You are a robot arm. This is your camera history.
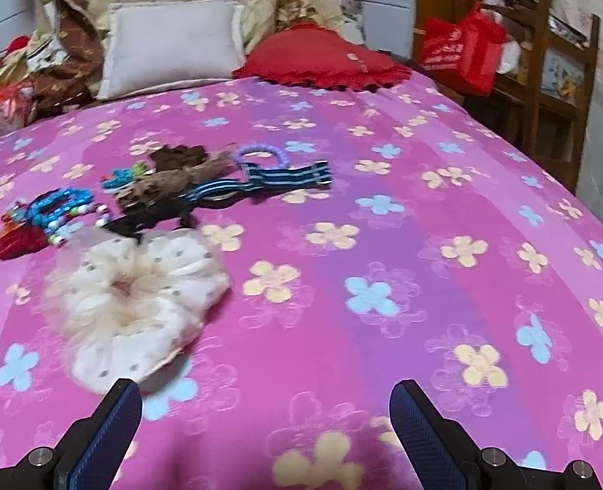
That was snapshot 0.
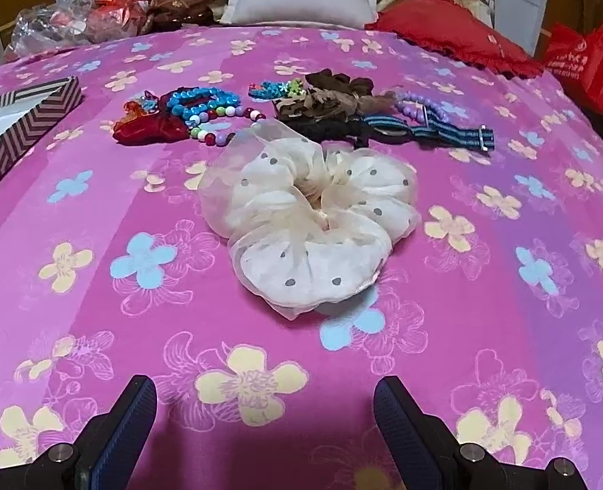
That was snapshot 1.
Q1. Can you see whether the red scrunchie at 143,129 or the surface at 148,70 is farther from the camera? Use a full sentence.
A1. Between the red scrunchie at 143,129 and the surface at 148,70, the one lying at greater depth is the surface at 148,70.

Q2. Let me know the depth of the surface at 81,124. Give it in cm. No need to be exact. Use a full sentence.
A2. The distance from the camera to the surface at 81,124 is 31 cm.

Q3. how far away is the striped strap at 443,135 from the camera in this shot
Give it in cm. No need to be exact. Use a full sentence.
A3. Relative to the camera, the striped strap at 443,135 sits at a depth of 29 cm.

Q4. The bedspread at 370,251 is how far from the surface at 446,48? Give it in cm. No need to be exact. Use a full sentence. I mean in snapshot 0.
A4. The distance of the surface at 446,48 from the bedspread at 370,251 is about 118 cm.

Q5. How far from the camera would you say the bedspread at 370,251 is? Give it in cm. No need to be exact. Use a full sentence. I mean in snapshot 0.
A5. The bedspread at 370,251 lies at roughly 28 cm from the camera.

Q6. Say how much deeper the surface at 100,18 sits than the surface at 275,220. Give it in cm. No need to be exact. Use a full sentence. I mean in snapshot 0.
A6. With the surface at 275,220 set to zero depth, the surface at 100,18 sits at 48 cm.

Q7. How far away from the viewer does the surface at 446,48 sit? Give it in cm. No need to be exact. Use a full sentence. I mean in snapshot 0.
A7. From the lens, the surface at 446,48 is about 106 cm away.

